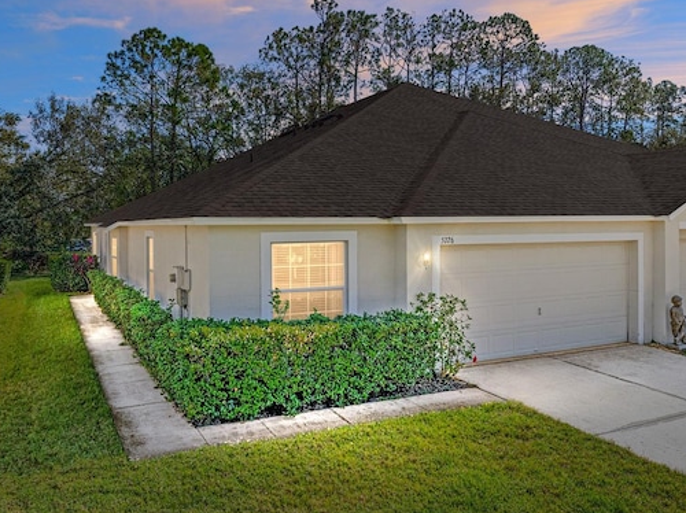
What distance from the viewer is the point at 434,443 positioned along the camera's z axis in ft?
19.0

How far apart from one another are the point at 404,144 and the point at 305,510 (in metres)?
7.79

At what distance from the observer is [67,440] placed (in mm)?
5923

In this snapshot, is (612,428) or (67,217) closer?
(612,428)

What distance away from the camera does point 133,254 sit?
48.7 ft

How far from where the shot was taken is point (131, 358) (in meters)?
9.65

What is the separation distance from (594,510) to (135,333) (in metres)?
7.67

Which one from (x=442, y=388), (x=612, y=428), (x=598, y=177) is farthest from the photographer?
(x=598, y=177)

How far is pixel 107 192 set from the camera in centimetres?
3047

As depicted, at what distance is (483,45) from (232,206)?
2596 centimetres

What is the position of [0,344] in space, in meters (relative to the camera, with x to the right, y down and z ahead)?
(-7.07, 1.82, 10.89)

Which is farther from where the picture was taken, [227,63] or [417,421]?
[227,63]

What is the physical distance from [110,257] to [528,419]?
16.4 m

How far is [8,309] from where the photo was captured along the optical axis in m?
15.8

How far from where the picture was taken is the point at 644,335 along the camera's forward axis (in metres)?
10.6

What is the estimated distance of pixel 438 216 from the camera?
842 centimetres

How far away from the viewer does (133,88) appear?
25.5m

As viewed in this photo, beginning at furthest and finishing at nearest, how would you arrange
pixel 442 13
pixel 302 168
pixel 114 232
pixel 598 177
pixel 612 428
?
pixel 442 13, pixel 114 232, pixel 598 177, pixel 302 168, pixel 612 428

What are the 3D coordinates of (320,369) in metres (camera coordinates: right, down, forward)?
(-0.30, 1.47, 6.95)

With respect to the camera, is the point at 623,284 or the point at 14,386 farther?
the point at 623,284

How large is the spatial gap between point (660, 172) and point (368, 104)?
6.63m

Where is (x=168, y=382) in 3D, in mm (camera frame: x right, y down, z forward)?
(-2395, 1709, 7275)

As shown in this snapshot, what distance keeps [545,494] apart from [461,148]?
7.34 metres
